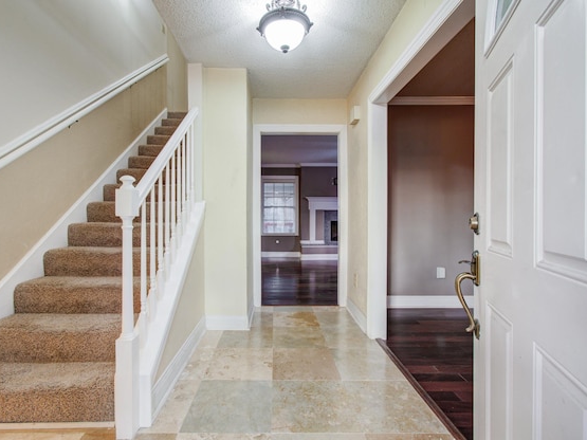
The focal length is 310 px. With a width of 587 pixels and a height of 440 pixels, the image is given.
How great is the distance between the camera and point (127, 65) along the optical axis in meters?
3.31

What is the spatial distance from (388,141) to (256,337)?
2.61 meters

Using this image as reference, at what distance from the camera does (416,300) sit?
12.0 ft

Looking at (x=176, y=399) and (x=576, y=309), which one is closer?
(x=576, y=309)

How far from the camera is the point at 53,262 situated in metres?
2.07

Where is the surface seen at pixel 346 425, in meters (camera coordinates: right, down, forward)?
(0.25, 1.00, 1.51)

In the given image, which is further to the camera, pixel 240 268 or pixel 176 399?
pixel 240 268

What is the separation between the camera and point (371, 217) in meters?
2.67

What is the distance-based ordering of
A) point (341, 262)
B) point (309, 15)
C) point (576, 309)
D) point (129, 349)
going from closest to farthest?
point (576, 309), point (129, 349), point (309, 15), point (341, 262)

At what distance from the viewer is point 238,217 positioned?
279cm

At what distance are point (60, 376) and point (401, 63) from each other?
2637 mm

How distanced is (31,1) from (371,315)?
3.44 metres

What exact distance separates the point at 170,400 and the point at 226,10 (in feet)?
7.82

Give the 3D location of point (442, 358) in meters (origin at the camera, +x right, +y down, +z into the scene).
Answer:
(1.12, 1.05, 2.39)

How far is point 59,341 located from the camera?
158 centimetres

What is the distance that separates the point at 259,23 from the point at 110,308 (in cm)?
204

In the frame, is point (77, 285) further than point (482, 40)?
Yes

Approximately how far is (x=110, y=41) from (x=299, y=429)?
12.1 ft

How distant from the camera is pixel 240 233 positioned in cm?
280

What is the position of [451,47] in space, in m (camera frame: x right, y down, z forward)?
(1.20, -1.33, 2.43)

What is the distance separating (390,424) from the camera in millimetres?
1533

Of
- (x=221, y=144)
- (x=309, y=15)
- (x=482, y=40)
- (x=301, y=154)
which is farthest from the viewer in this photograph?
(x=301, y=154)

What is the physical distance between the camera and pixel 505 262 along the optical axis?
897 millimetres
